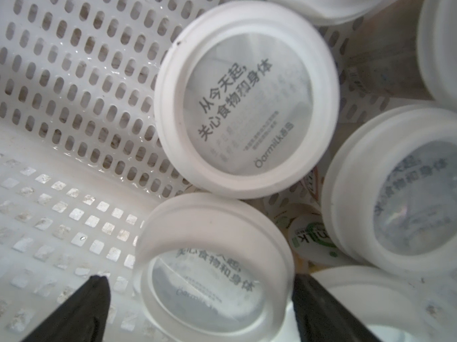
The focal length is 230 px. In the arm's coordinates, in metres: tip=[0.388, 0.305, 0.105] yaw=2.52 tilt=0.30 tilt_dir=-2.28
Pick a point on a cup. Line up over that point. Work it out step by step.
Cup: at (212, 305)
Going straight down, the gripper lands at: (203, 285)
Error right in the image ≈ 0.004 m
Error up in the image ≈ -0.011 m
Image right, in the arm's axes = (cos(yaw), sin(yaw)) = (cos(2.52), sin(2.52)) = (-0.813, 0.582)
Image up, in the arm's axes = (-sin(yaw), cos(yaw)) = (-0.582, -0.813)
Move = error right × image right + error up × image up = 0.004 × (-0.813, 0.582) + (-0.011) × (-0.582, -0.813) = (0.003, 0.011) m
Goal = tip + move = (0.388, 0.305) + (0.003, 0.011) = (0.391, 0.316) m
Distance to move = √(0.003² + 0.011²) = 0.011 m
Lined up before the move (within 0.02 m)? 0.011 < 0.02, so yes
